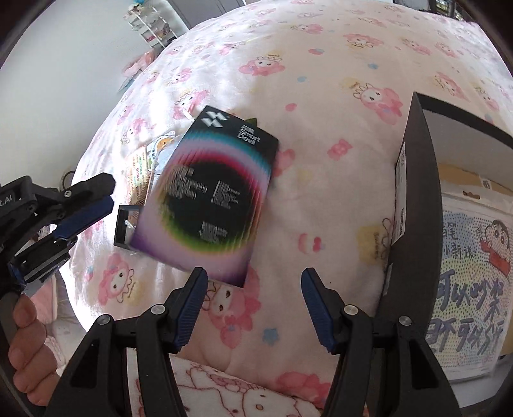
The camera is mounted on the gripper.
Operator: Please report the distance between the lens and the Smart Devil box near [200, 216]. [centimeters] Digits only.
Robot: 17.7
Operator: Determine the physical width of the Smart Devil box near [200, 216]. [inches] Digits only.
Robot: 4.1
